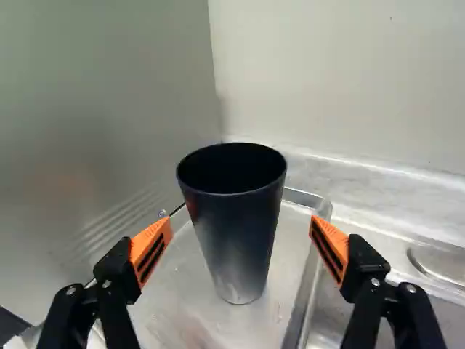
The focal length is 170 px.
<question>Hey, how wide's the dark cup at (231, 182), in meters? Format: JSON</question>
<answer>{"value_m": 0.070}</answer>
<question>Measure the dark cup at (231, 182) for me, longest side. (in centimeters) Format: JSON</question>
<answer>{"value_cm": 14.8}</answer>
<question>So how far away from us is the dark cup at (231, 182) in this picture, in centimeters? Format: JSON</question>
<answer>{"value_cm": 19.0}</answer>
